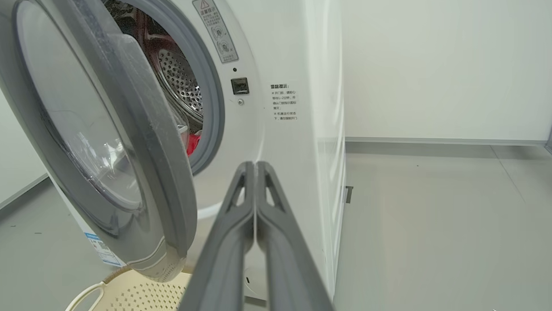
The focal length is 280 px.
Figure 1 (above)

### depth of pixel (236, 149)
about 15.8 in

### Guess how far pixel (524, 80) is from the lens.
about 30.5 in

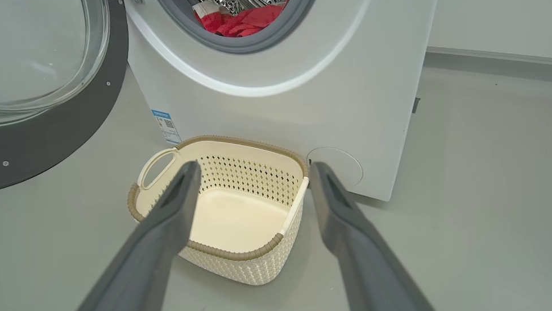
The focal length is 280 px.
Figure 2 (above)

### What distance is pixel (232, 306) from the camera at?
about 17.6 in

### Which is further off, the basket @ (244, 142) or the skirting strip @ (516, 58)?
the skirting strip

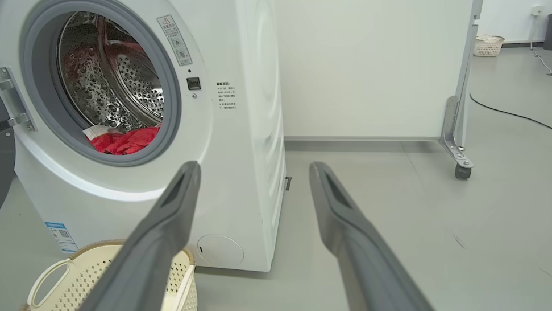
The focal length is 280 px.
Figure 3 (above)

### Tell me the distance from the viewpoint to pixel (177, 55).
about 16.9 in

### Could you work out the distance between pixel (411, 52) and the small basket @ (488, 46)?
about 72.7 in

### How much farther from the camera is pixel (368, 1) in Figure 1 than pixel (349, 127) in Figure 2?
11.2 in

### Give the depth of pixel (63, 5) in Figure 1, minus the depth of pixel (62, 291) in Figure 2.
-12.6 in

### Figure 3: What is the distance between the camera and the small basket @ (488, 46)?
about 89.0 in

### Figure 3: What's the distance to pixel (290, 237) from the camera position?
about 30.0 in

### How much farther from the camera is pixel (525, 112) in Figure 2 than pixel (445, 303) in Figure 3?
6.9 in

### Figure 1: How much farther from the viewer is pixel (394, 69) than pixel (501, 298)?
about 11.4 in

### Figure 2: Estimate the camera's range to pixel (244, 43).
about 18.2 in

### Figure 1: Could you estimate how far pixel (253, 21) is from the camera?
about 11.7 in

